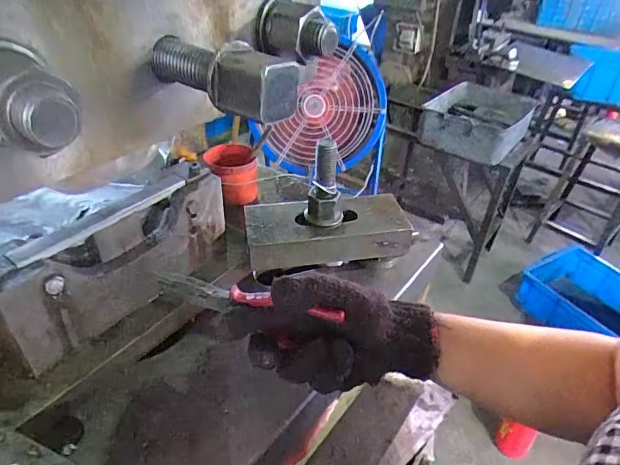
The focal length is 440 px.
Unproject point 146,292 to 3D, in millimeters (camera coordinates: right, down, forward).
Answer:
(-169, 62, 459)

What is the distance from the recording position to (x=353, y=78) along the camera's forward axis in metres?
2.186

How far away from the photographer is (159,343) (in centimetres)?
46.5

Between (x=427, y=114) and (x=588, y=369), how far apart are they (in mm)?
1518

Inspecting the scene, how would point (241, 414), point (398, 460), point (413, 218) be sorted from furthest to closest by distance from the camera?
point (413, 218), point (398, 460), point (241, 414)

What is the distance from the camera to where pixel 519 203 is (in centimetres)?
267.3

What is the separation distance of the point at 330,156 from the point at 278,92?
0.937 feet

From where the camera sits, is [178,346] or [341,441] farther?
[341,441]

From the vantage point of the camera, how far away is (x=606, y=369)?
0.359 m

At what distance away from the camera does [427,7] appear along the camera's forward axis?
2.387 m

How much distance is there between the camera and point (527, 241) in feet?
7.730

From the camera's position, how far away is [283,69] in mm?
217

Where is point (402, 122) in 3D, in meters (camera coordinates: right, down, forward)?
(0.484, -0.573, 2.309)

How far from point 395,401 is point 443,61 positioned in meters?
2.088

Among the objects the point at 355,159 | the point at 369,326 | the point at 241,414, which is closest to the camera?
the point at 369,326

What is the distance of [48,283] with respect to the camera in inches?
14.67

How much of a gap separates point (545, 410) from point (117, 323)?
1.323ft

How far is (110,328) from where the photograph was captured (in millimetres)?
442

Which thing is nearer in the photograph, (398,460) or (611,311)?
(398,460)

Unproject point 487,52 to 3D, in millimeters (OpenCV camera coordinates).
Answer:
(910, -926, 2273)

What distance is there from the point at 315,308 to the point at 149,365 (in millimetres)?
207

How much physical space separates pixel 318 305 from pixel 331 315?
0.041 feet

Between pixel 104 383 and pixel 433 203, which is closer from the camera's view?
pixel 104 383
